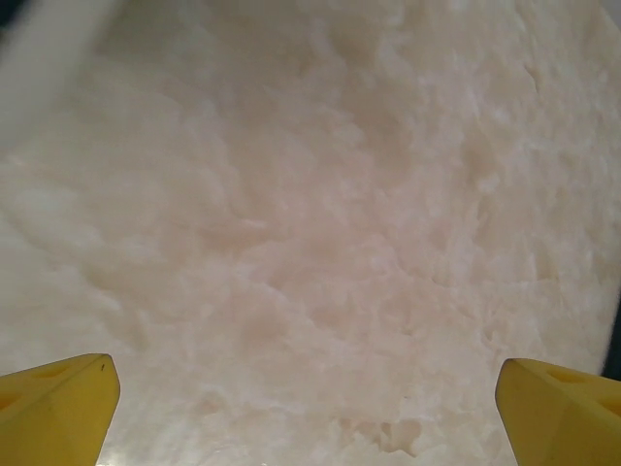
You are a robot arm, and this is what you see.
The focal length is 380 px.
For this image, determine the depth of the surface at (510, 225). about 31.8 centimeters
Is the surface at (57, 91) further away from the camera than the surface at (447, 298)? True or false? false
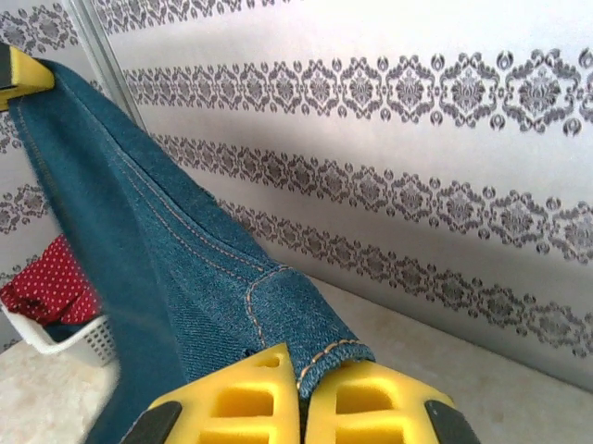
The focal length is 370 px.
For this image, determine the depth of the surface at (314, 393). about 6.7 centimeters
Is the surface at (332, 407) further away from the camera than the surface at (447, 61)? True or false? false
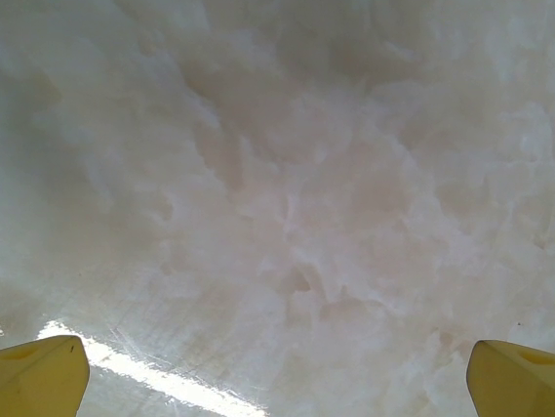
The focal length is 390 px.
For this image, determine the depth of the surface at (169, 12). about 13.4 centimeters
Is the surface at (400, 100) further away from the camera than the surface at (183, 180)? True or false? true
